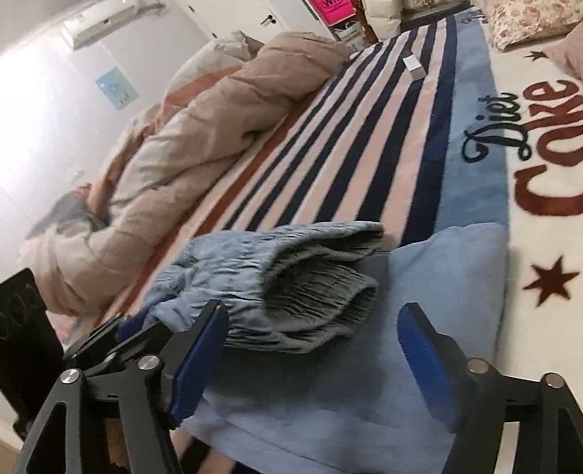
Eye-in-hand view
In camera coordinates, the pants at (241, 282) has a depth of 147 millimetres.
In camera coordinates, the spot at pixel (281, 393) has a depth of 175 millimetres.
In camera coordinates, the spot at pixel (333, 26) has a depth of 2043 millimetres.
In camera coordinates, the spot at pixel (176, 175) has a depth of 687 millimetres.
